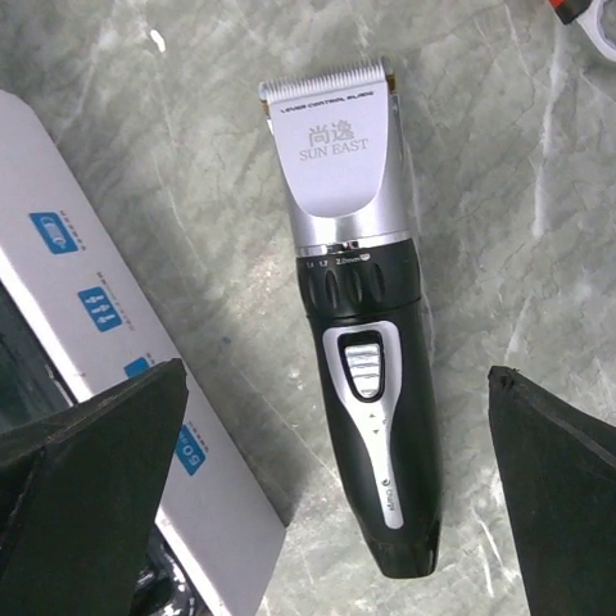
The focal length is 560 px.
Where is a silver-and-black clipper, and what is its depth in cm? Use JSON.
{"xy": [334, 118], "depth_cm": 17.4}
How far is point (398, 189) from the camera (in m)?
0.175
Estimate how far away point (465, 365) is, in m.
0.214
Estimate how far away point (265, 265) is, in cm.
21.6
